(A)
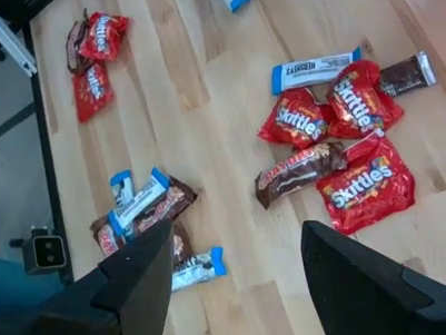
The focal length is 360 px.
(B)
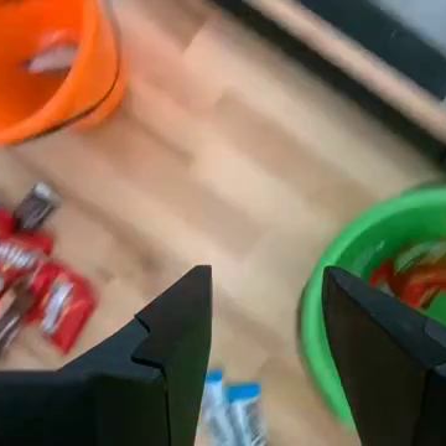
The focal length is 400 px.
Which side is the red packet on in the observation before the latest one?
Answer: right
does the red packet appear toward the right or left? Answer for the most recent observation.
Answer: left
